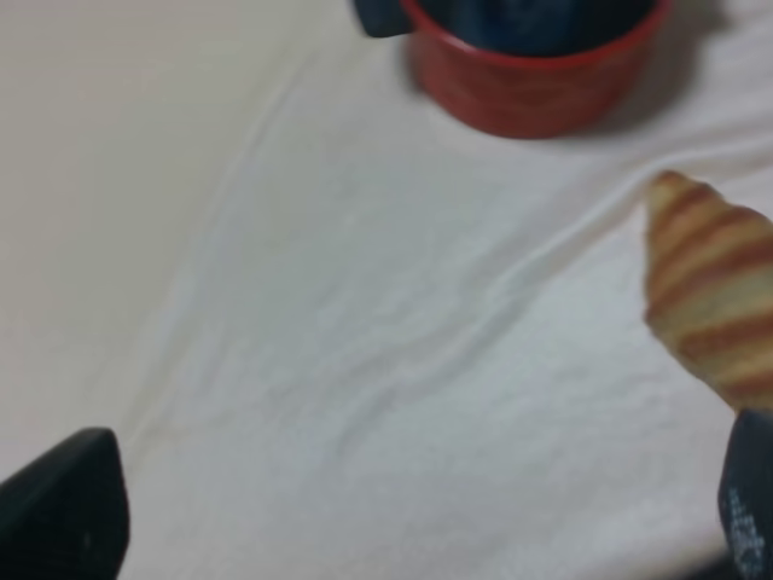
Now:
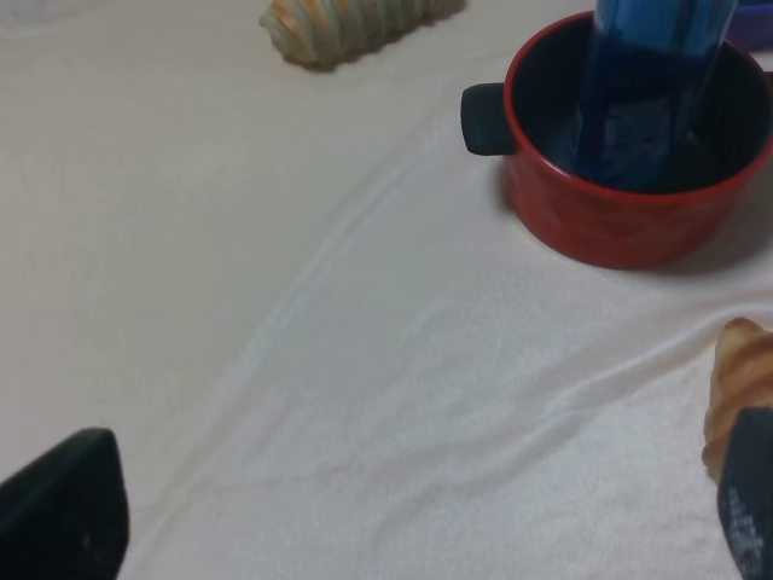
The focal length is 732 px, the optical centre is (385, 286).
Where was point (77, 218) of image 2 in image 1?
out of view
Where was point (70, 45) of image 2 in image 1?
out of view
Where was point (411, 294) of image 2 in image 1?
[334, 200]
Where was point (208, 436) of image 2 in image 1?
[149, 385]
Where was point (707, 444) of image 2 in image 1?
[648, 305]
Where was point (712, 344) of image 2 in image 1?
[641, 203]
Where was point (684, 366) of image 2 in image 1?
[617, 228]
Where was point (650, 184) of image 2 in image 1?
[562, 41]
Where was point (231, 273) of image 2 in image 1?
[137, 209]
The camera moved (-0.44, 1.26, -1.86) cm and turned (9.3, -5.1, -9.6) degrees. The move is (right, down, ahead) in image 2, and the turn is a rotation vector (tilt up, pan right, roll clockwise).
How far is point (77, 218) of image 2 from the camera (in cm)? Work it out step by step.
In image 1: out of view, so can't triangulate
Depth: about 46.4 cm
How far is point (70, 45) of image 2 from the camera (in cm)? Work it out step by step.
In image 1: out of view, so can't triangulate
Depth: about 55.2 cm
